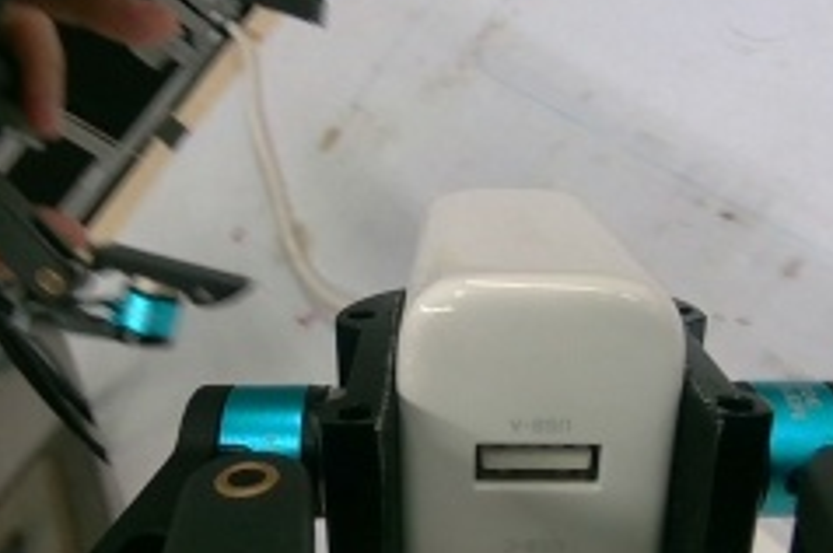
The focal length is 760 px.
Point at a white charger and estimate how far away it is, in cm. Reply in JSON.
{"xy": [544, 334], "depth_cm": 8.0}
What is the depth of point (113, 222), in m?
0.556
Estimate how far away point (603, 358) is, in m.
0.080
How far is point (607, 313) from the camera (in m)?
0.079
